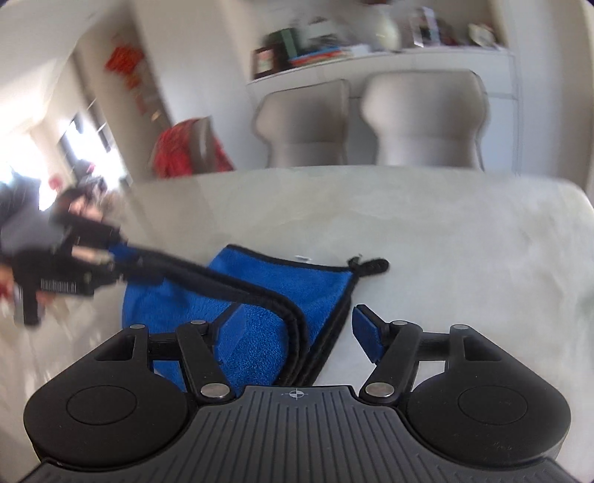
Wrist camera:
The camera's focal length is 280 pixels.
Query: In the actual world, the surface at column 334, row 369 is how far from the surface at column 96, row 331? I need it in inches.
Result: Roughly 14.6 inches
Query: Compare the depth of the surface at column 204, row 71 and the surface at column 334, row 369; which is closer to the camera?
Result: The surface at column 334, row 369
Query: Give the depth of the surface at column 297, row 337 relative to the camera. I need it in inches.
Result: Roughly 8.4 inches
